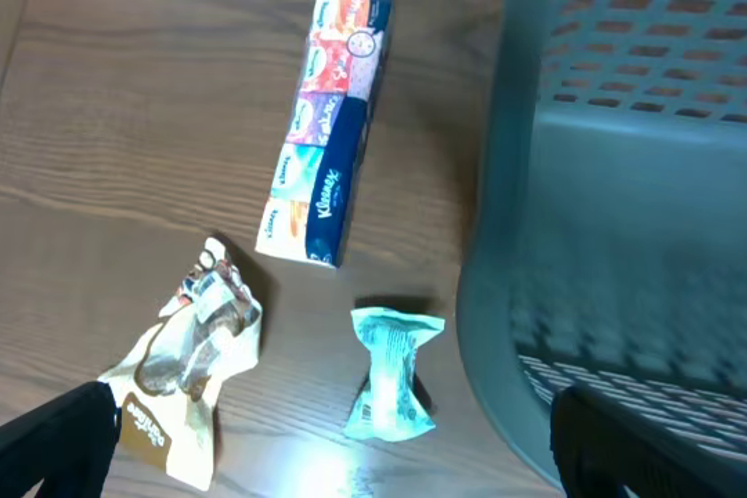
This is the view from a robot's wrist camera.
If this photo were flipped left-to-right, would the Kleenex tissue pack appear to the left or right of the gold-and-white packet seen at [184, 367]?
Left.
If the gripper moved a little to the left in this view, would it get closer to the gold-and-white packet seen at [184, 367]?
Yes.
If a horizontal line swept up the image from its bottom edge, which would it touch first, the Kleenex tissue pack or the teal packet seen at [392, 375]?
The teal packet.
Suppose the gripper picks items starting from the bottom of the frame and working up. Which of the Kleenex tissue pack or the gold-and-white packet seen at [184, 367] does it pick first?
The gold-and-white packet.
